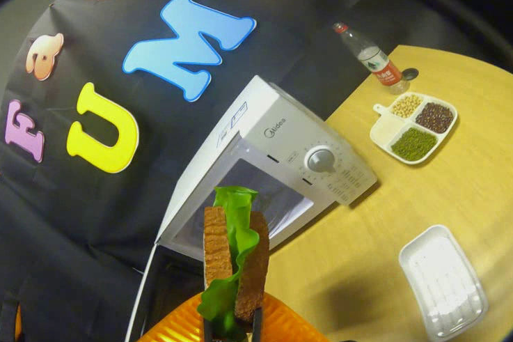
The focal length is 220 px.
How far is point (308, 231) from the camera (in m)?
0.450
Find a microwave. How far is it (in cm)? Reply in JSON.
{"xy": [271, 151], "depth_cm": 29.2}
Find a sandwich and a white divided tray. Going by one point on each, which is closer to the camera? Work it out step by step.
Sandwich: pixel (241, 240), depth ≈ 11.7 cm
White divided tray: pixel (392, 125), depth ≈ 32.5 cm
Comparison: 11.7 < 32.5
Closer: sandwich
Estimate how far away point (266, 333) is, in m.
0.080
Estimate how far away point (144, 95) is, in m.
0.554
